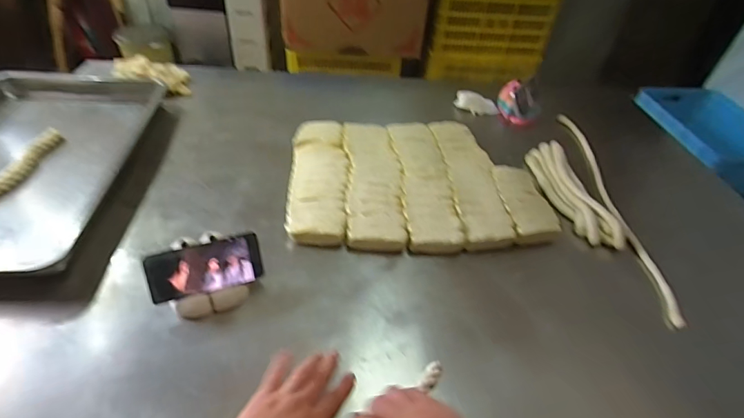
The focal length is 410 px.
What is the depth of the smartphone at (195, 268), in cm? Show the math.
Edges: (146, 281), (260, 254)
Physical size across the view: about 17.7 cm
Size in the image = sqrt((260 - 146)^2 + (281 - 254)^2) = 117 px
Distance from the camera = focal length * physical size / size in the image = 410 * 17.7 / 117 = 62.0 cm
